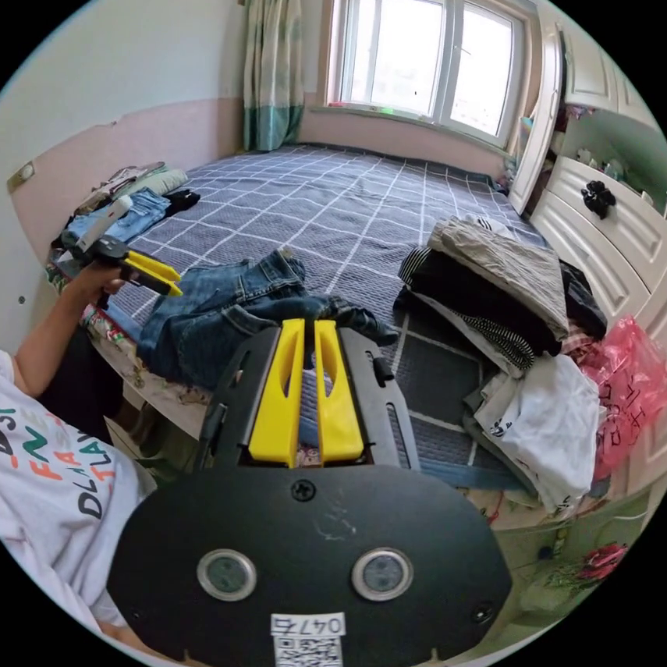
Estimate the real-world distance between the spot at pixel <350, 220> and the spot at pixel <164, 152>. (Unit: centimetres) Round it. 146 cm.
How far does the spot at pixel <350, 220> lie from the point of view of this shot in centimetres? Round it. 69 cm.
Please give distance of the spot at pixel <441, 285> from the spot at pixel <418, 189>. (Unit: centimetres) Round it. 101 cm.
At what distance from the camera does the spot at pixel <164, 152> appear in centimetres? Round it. 87 cm.
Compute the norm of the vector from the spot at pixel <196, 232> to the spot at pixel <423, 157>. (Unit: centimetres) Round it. 178 cm.
